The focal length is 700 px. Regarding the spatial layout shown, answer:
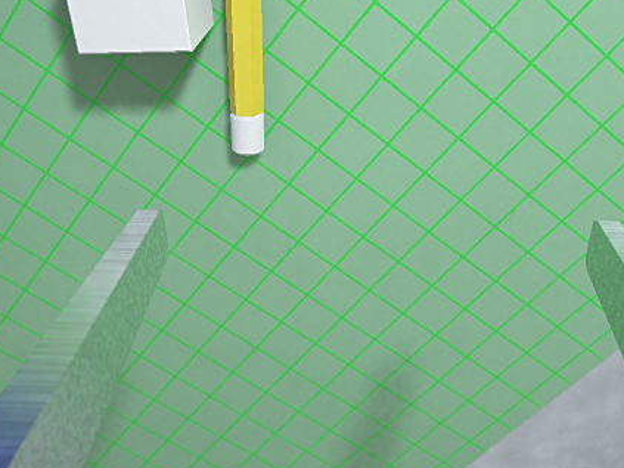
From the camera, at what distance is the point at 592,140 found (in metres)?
0.212

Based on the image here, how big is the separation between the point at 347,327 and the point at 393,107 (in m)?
0.087

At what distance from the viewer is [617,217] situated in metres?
0.226

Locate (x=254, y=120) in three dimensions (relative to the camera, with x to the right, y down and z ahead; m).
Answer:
(-0.017, -0.034, 0.209)

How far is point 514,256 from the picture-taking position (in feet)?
0.776

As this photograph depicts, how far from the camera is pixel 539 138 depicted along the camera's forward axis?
0.700 feet

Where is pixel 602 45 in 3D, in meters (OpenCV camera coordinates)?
(0.085, -0.056, 0.197)

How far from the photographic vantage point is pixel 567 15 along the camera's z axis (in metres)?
0.193

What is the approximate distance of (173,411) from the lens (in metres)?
0.286

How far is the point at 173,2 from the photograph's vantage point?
0.566ft

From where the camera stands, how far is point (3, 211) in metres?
0.243

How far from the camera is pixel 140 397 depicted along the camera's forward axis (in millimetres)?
283

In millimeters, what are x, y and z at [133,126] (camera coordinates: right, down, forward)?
(-56, -34, 223)

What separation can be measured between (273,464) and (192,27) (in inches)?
7.49
